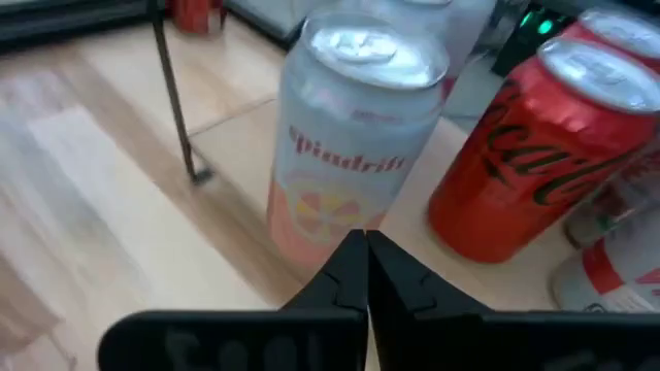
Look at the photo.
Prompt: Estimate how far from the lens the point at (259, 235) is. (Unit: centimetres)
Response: 25.5

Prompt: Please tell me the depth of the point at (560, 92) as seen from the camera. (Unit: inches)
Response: 5.4

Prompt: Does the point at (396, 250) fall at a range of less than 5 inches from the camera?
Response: Yes

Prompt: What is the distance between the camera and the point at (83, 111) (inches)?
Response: 11.9

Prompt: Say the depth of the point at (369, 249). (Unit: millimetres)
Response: 89

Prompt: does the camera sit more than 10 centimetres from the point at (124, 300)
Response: Yes

